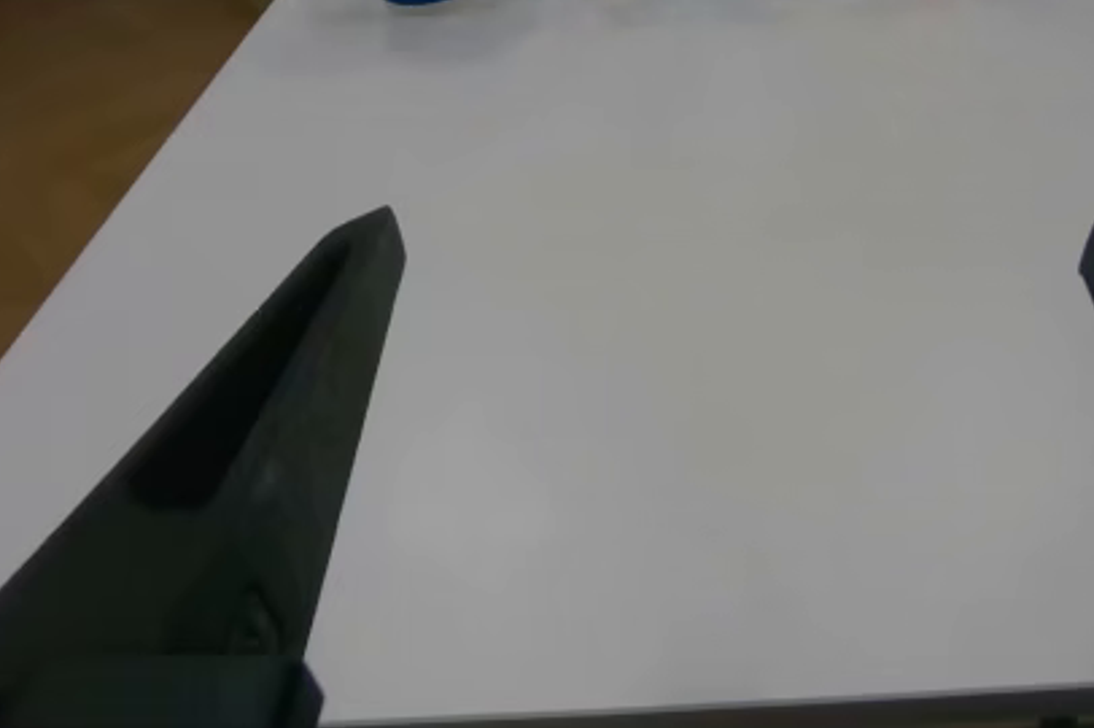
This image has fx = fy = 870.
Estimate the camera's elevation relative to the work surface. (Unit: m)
Approx. 0.224 m.
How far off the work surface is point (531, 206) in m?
Approx. 0.000 m.
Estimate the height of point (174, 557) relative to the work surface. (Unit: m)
Approx. 0.157 m.
